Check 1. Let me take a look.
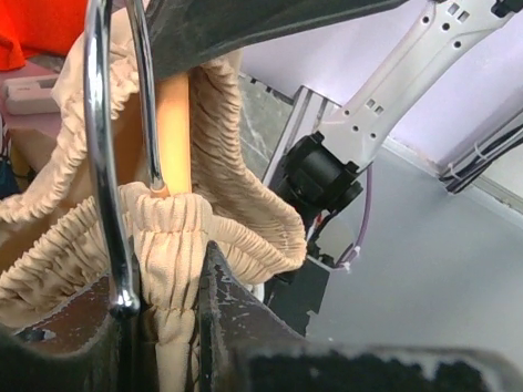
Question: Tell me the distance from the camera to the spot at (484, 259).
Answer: 77.9 cm.

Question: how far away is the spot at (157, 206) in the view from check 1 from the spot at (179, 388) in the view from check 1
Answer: 4.1 cm.

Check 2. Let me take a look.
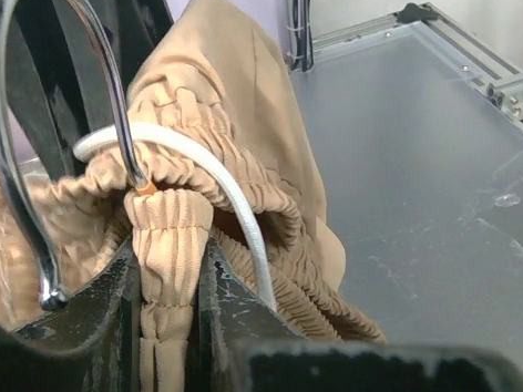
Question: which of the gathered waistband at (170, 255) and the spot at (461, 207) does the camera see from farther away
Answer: The spot at (461, 207).

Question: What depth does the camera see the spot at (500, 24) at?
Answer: 122.1 cm.

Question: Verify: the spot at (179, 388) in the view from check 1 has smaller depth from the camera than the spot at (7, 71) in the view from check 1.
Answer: Yes.

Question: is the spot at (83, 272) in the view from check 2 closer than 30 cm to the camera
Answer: Yes.

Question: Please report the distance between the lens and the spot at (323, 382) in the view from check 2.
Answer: 3.4 cm.

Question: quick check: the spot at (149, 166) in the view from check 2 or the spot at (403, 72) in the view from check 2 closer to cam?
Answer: The spot at (149, 166) in the view from check 2.

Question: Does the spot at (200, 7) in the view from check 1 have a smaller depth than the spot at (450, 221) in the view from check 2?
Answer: Yes.

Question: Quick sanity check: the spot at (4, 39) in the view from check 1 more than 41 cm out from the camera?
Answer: Yes.

